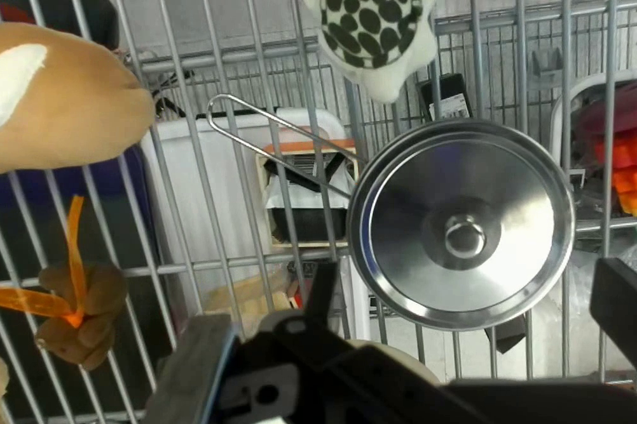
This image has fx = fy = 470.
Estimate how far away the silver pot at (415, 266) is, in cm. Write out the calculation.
Real size ≈ 9.7 cm
Edges: (347, 225), (575, 225)
Apparent size = 575 − 347 = 228 px
Depth = focal length × real size ÷ apparent size = 470 × 9.7 ÷ 228 = 20.0 cm
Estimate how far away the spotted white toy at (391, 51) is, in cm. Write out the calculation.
Real size ≈ 4.8 cm
Edges: (323, 51), (437, 51)
Apparent size = 437 − 323 = 114 px
Depth = focal length × real size ÷ apparent size = 470 × 4.8 ÷ 114 = 19.8 cm
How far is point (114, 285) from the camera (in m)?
0.245
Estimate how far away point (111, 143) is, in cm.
20.4
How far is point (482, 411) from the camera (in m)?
0.086
